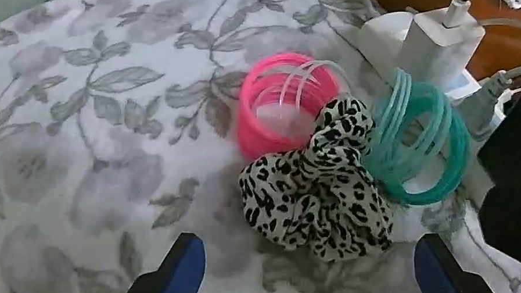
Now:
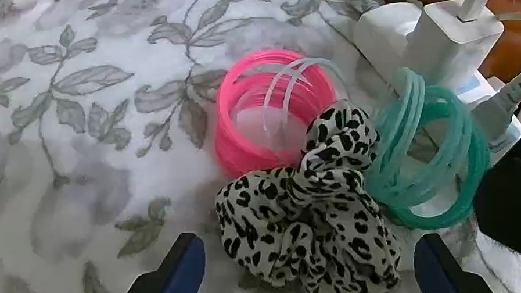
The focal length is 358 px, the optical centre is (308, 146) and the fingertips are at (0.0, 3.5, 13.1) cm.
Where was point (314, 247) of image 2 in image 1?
[321, 214]
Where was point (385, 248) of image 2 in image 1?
[380, 213]
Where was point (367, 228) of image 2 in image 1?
[364, 196]
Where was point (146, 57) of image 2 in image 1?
[174, 60]
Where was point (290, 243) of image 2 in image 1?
[301, 212]
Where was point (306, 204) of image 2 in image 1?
[314, 178]
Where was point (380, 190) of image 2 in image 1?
[375, 167]
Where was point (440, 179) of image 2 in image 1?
[425, 157]
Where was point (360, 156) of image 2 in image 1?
[358, 138]
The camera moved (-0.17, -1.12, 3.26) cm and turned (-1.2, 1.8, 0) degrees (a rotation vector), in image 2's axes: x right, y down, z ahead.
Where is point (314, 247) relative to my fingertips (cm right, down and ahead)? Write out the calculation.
Match in image 1: (321, 214)
Lens distortion: small
With the camera's turn undone = (321, 214) rotated by (1.2, -1.8, 0) degrees = (310, 206)
Parallax in y = 206 - 247 = -41 px
Pixels from centre = 206 - 146 = 60 px
Depth = (focal length * move down - pixels from centre * move ahead) / parallax = (358 * (-1.12) - 60 * 3.26) / (-41) = (-400.96 - 195.6) / (-41) = -596.56 / (-41) = 14.6 cm
Right of the camera ~ 0.3 cm
Down from the camera ~ 4.3 cm
Offset = (right, down, depth) - fingertips = (0.3, 4.3, 14.6) - (0.0, 3.5, 13.1) = (0.3, 0.8, 1.5) cm
Would closing now pinch that exact spot? maybe
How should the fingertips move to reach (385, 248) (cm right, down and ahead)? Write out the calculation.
Match in image 1: (380, 213)
Lens distortion: small
With the camera's turn undone = (380, 213) rotated by (1.2, -1.8, 0) degrees = (368, 205)
Parallax in y = 205 - 248 = -43 px
Pixels from centre = 205 - 146 = 59 px
Depth = (focal length * move down - pixels from centre * move ahead) / parallax = (358 * (-1.12) - 59 * 3.26) / (-43) = (-400.96 - 192.34) / (-43) = -593.3 / (-43) = 13.8 cm
Right of the camera ~ 3.1 cm
Down from the camera ~ 4.1 cm
Offset = (right, down, depth) - fingertips = (3.1, 4.1, 13.8) - (0.0, 3.5, 13.1) = (3.1, 0.6, 0.7) cm
Would closing now pinch that exact spot? maybe
